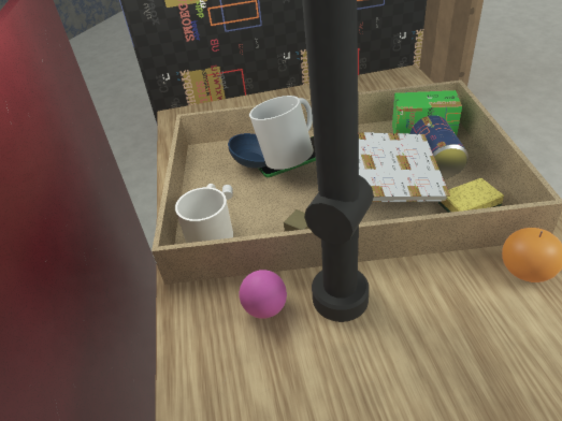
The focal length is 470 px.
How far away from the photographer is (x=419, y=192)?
2.461 feet

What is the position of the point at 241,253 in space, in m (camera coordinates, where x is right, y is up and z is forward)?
(-0.059, -0.065, 0.693)

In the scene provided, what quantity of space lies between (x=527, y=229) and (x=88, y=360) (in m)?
0.71

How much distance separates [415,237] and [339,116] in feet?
1.03

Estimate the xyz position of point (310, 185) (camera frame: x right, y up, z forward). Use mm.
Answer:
(54, 47, 873)

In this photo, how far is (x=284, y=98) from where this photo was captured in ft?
2.76

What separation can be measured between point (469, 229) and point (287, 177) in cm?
34.6

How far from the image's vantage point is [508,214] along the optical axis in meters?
0.68

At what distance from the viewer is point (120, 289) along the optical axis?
3.440ft

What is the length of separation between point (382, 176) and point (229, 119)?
0.38m

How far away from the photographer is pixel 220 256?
693 millimetres

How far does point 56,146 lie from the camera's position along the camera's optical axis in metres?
0.82

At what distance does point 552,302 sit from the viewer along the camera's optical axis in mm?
641

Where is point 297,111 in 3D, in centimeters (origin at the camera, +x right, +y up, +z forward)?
(2.7, 16.9, 78.9)

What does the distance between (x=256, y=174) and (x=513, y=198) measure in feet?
1.51

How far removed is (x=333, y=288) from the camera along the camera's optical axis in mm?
624

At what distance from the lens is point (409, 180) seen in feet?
2.49

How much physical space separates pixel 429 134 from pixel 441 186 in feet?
0.40
